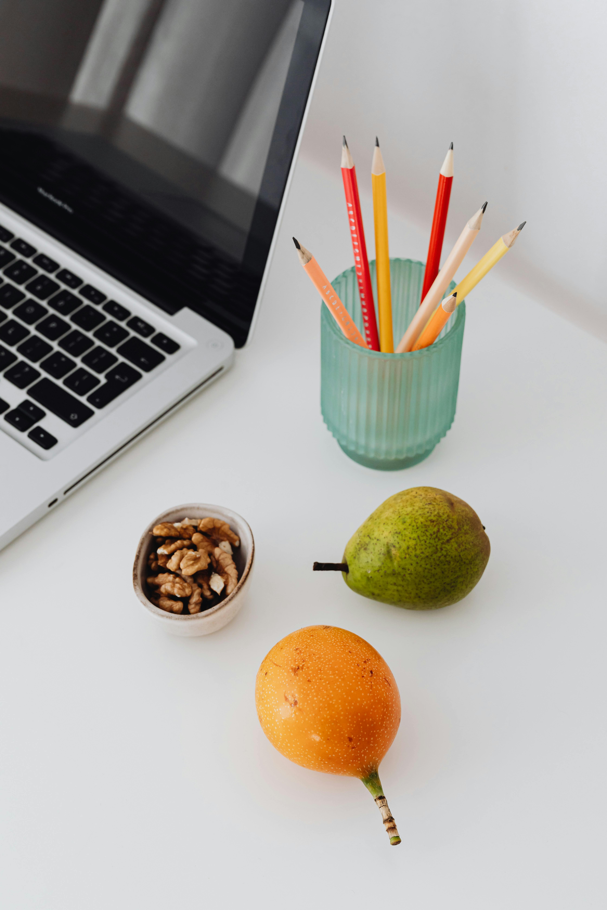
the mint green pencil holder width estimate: 8.2 cm
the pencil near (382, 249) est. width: 0.7 cm
